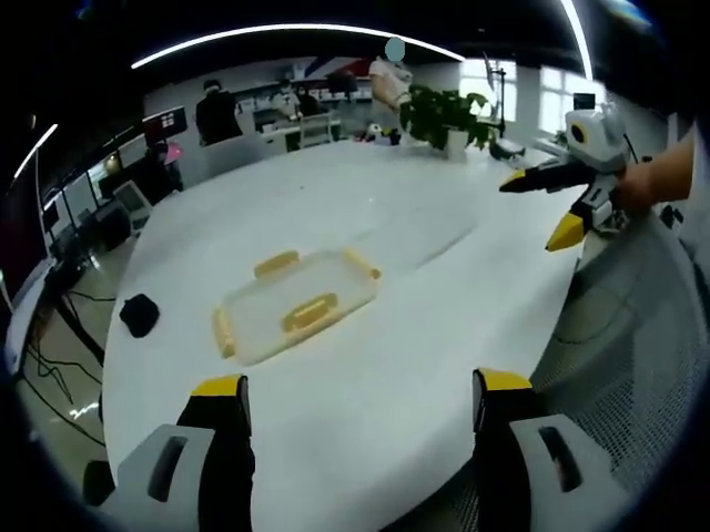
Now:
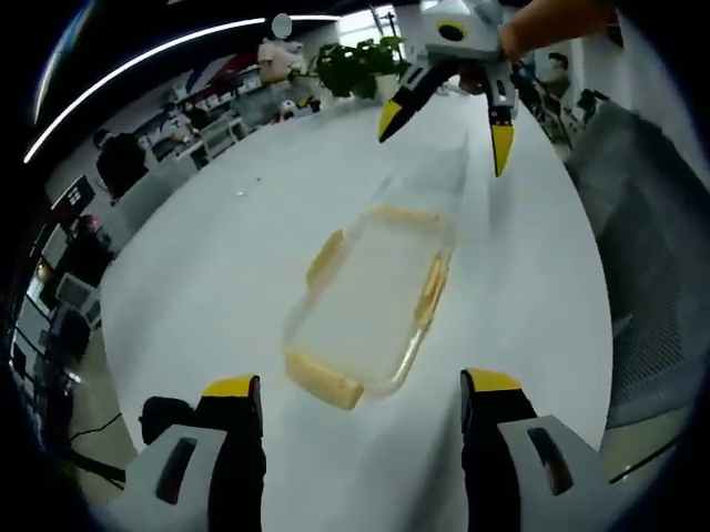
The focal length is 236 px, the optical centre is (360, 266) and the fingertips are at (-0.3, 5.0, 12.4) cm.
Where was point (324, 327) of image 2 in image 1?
[248, 307]
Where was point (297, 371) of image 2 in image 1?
[215, 320]
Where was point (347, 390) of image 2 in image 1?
[224, 343]
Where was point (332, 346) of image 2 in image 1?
[243, 319]
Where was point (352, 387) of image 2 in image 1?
[226, 343]
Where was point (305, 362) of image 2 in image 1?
[219, 317]
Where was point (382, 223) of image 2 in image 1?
[340, 261]
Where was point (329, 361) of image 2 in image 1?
[233, 327]
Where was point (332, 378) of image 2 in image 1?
[223, 333]
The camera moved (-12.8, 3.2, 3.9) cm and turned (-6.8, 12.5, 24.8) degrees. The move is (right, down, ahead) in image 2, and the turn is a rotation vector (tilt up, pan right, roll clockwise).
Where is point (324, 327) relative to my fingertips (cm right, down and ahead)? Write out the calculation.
In image 1: (248, 307)
Lens distortion: too large to triangulate
Depth ~ 19.2 cm
Right of the camera ~ -3.0 cm
Down from the camera ~ 5.1 cm
From the fingertips = (right, down, depth) - fingertips = (-3.0, 5.1, 19.2) - (-0.3, 5.0, 12.4) = (-2.7, 0.1, 6.8) cm
Would closing now pinch that exact spot? no
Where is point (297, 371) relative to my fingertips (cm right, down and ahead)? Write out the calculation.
In image 1: (215, 320)
Lens distortion: too large to triangulate
Depth ~ 16.2 cm
Right of the camera ~ -4.8 cm
Down from the camera ~ 8.0 cm
From the fingertips = (right, down, depth) - fingertips = (-4.8, 8.0, 16.2) - (-0.3, 5.0, 12.4) = (-4.5, 3.0, 3.8) cm
Would closing now pinch that exact spot? no
